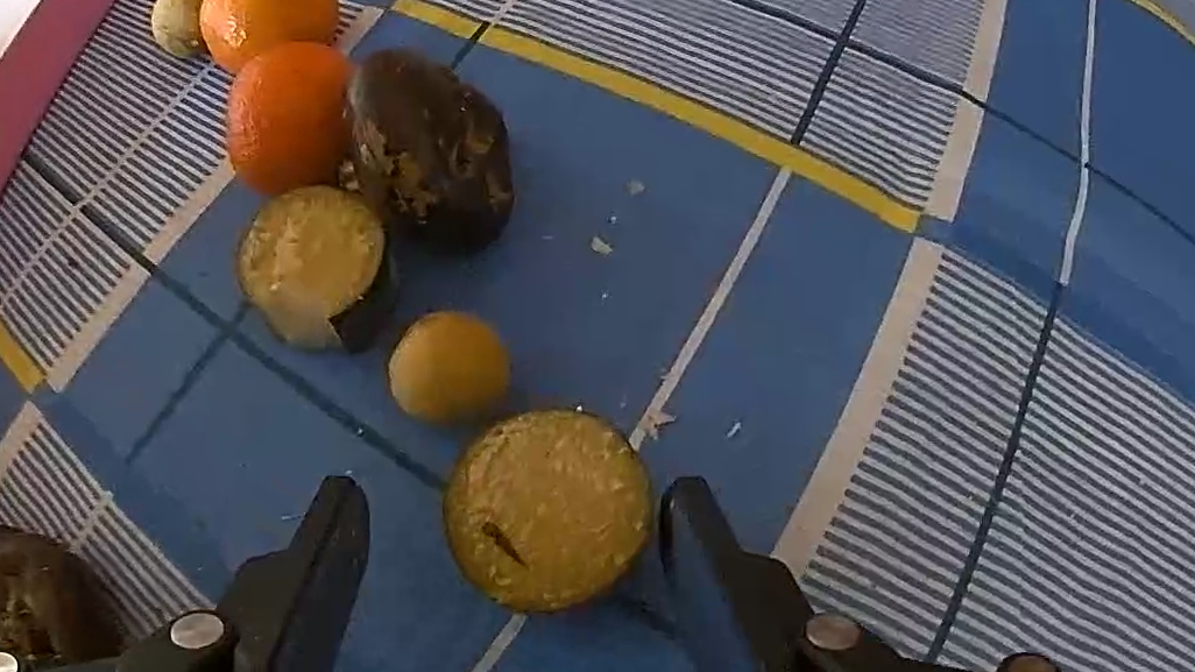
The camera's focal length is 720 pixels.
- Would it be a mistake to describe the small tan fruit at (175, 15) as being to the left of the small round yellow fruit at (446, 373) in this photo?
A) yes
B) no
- B) no
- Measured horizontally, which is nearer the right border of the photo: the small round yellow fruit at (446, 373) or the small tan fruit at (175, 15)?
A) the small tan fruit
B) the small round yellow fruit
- B) the small round yellow fruit
